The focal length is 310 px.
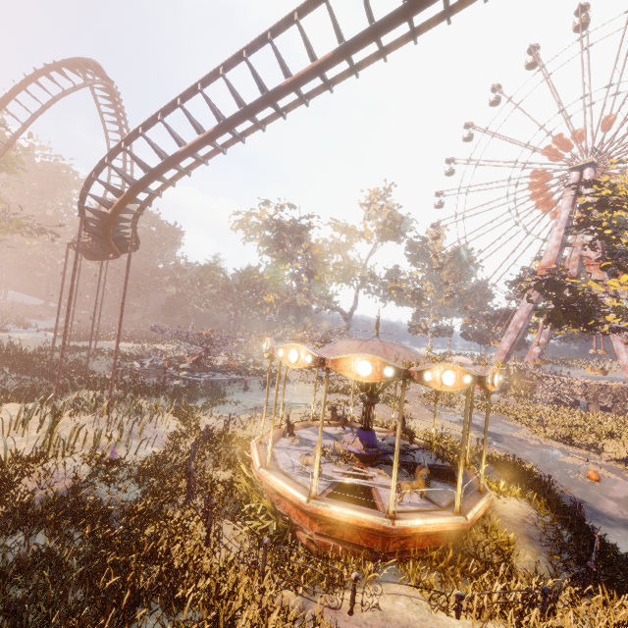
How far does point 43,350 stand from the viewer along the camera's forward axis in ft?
89.2

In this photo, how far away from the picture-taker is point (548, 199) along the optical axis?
3903 centimetres

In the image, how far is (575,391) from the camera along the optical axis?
32969 millimetres

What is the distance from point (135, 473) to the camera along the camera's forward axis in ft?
35.7

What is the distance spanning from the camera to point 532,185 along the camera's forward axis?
40625mm

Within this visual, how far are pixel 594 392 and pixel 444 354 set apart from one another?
4395 cm

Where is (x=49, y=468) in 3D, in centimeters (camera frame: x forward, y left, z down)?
(895, 754, 441)

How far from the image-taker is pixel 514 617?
19.9 feet

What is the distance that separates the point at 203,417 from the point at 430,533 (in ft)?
43.5

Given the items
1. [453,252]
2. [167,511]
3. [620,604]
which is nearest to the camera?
[620,604]

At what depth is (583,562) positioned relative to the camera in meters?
7.65

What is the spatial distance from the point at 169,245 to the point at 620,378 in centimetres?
9706

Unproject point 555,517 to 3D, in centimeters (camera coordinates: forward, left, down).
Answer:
(984, -758, 638)

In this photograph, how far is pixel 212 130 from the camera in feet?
35.3

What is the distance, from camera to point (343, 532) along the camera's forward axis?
7871 millimetres

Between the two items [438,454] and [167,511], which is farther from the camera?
[438,454]

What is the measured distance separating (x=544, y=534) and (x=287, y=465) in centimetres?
745

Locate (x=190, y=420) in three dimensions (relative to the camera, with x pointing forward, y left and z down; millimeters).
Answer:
(16188, 6349, 5489)

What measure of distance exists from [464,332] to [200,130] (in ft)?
246

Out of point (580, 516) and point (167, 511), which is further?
point (580, 516)

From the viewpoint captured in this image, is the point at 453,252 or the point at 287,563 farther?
the point at 453,252

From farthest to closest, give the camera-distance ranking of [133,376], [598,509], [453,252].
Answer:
1. [453,252]
2. [133,376]
3. [598,509]

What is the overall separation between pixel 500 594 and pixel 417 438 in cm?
701
